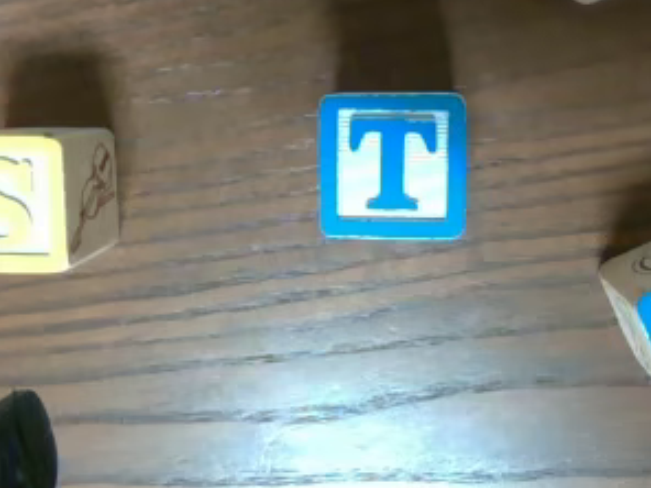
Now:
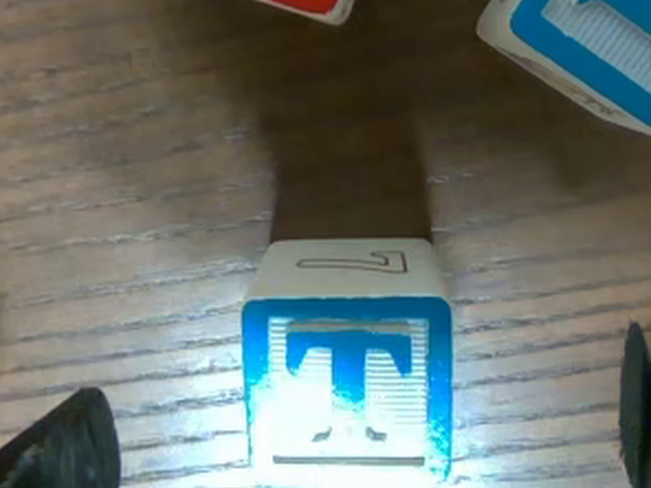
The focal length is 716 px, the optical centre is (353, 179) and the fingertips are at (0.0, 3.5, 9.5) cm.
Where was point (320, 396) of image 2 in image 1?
[372, 170]
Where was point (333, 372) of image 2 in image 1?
[382, 151]
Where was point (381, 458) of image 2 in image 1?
[414, 218]
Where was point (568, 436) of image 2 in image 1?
[556, 251]
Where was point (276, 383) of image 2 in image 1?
[341, 160]
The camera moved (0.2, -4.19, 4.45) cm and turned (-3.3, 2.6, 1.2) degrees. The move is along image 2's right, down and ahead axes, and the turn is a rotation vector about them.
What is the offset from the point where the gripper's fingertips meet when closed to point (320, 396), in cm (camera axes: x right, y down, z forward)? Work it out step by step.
Match in image 1: (372, 170)
Lens distortion: small
With the camera's turn undone = (372, 170) rotated by (3.3, -2.6, -1.2) degrees = (339, 129)
Shift in y = 129 - 396 = -267 px
Pixels from centre = 129 - 179 = -50 px
Depth = (focal length · move down - pixels from centre · move ahead) / shift = (716 · (-4.19) - (-50) · 4.45) / (-267) = (-3000.04 - (-222.5)) / (-267) = -2777.54 / (-267) = 10.4 cm
Right of the camera = (x - centre x) · depth / focal length = (320 - 353) · 10.4 / 716 = -0.5 cm
Down from the camera = (y - centre y) · depth / focal length = (396 - 179) · 10.4 / 716 = 3.2 cm
From the fingertips = (right, down, depth) - fingertips = (-0.5, 3.2, 10.4) - (0.0, 3.5, 9.5) = (-0.5, -0.3, 0.9) cm
Between the fingers? maybe
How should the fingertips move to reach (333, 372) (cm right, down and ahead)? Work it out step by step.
Match in image 1: (382, 151)
Lens distortion: small
With the camera's turn undone = (382, 151) rotated by (3.3, -2.6, -1.2) degrees = (349, 109)
Shift in y = 109 - 372 = -263 px
Pixels from centre = 109 - 179 = -70 px
Depth = (focal length · move down - pixels from centre · move ahead) / shift = (716 · (-4.19) - (-70) · 4.45) / (-263) = (-3000.04 - (-311.5)) / (-263) = -2688.54 / (-263) = 10.2 cm
Right of the camera = (x - centre x) · depth / focal length = (333 - 353) · 10.2 / 716 = -0.3 cm
Down from the camera = (y - centre y) · depth / focal length = (372 - 179) · 10.2 / 716 = 2.7 cm
From the fingertips = (right, down, depth) - fingertips = (-0.3, 2.7, 10.2) - (0.0, 3.5, 9.5) = (-0.3, -0.8, 0.7) cm
Between the fingers? maybe
